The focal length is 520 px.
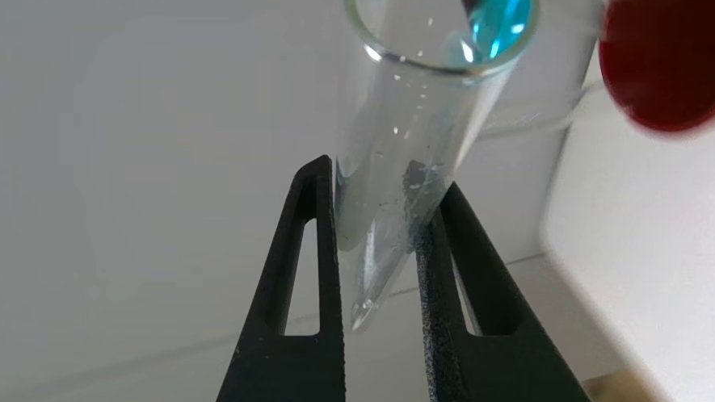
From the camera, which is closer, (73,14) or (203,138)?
(73,14)

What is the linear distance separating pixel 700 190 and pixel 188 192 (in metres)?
0.358

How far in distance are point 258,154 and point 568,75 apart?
26.2 cm

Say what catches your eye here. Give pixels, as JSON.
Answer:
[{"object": "slim clear test tube", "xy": [430, 67]}]

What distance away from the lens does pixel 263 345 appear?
0.080 meters

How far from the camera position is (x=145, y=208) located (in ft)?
1.289

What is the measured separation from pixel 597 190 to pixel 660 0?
222mm

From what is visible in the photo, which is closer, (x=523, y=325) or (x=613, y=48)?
(x=523, y=325)

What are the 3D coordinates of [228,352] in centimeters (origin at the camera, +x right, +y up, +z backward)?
(-13.6, -15.8, -54.0)

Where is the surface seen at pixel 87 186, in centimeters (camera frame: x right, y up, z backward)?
(-19.6, 1.0, -36.5)

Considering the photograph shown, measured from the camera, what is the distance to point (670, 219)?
385 mm

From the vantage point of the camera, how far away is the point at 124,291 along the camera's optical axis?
1.449ft

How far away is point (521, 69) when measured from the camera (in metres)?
0.418

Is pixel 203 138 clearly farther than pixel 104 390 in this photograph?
No

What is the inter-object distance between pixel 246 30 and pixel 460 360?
29.6 centimetres

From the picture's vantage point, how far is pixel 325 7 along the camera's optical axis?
0.334 metres

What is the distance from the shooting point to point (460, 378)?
2.97 inches

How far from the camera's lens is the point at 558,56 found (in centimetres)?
42.0
